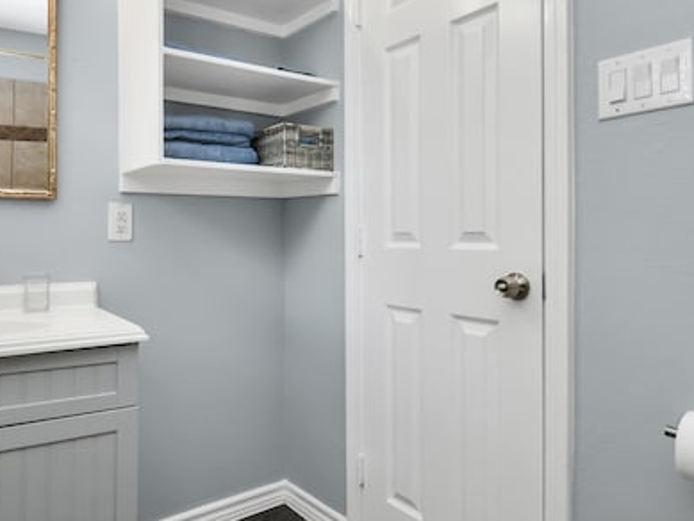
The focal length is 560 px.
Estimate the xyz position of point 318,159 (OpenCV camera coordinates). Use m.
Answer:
(-0.11, -0.35, 1.94)

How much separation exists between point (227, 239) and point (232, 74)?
614 mm

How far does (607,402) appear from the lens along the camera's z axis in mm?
1327

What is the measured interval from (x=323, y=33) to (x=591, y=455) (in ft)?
5.10

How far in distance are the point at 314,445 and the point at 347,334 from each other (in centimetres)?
49

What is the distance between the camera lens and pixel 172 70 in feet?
5.76

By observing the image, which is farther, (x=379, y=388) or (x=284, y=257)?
(x=284, y=257)

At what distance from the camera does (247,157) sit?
1.83m

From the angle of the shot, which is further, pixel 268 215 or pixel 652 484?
pixel 268 215

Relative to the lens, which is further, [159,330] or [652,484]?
[159,330]

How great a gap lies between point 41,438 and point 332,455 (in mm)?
1097

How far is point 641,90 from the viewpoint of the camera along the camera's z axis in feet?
4.02

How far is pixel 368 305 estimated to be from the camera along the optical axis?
188 centimetres

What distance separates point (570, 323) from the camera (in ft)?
4.49

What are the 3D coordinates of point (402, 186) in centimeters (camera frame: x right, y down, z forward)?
(16, -23, 174)

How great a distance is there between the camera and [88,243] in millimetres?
1759

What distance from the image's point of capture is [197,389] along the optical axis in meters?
2.04

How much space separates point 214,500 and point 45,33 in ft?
5.68

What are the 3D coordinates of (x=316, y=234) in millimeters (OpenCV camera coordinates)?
(-121, -98, 2092)

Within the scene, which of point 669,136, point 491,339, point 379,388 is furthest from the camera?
point 379,388

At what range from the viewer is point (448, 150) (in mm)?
1595

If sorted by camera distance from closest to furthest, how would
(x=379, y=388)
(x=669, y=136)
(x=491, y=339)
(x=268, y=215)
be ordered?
(x=669, y=136) < (x=491, y=339) < (x=379, y=388) < (x=268, y=215)

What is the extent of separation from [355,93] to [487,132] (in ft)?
1.80
